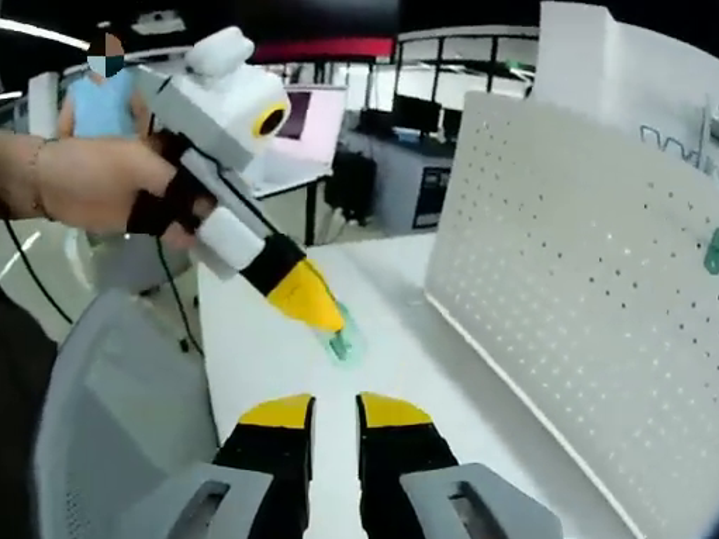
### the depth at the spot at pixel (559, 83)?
176.7 cm

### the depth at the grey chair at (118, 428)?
16.3 cm

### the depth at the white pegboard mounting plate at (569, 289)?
29.2 cm

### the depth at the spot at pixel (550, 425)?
31.3 cm

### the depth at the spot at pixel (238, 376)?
34.6 cm

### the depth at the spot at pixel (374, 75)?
472.1 cm

